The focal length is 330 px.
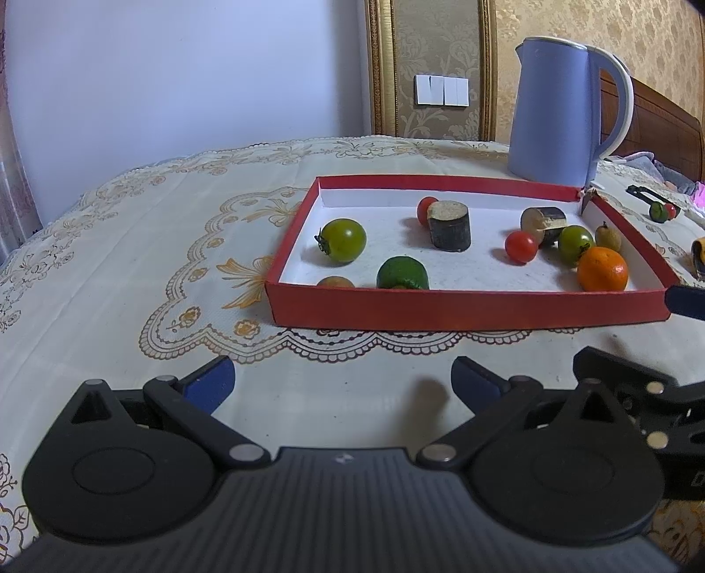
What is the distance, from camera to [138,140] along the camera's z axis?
78.1cm

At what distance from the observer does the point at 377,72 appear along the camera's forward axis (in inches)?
29.15

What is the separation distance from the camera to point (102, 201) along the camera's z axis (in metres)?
0.462

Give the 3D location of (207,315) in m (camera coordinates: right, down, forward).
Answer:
(-0.091, 0.024, 0.205)

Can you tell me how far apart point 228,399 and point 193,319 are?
74mm

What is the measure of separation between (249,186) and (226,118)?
0.561m

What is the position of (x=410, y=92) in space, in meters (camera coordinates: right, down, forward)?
(0.185, -0.513, 0.793)

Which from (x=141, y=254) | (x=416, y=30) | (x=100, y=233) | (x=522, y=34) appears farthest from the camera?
(x=522, y=34)

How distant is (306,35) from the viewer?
730 millimetres

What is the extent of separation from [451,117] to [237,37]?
2.163ft

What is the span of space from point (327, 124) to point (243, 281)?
31.45 inches

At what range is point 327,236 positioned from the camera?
0.235 m

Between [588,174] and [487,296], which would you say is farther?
[588,174]

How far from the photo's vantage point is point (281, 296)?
18.2 centimetres

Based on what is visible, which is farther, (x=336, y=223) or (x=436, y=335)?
(x=336, y=223)

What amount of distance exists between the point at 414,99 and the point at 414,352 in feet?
2.770

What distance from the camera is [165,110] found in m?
0.759

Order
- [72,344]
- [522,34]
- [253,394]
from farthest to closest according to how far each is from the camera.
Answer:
1. [522,34]
2. [72,344]
3. [253,394]

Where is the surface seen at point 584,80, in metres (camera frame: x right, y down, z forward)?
(0.332, -0.273, 0.298)

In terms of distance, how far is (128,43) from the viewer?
1.994 feet

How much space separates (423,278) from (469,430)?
0.131 meters

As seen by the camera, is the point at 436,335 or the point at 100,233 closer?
the point at 436,335

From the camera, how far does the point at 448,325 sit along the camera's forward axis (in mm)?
181
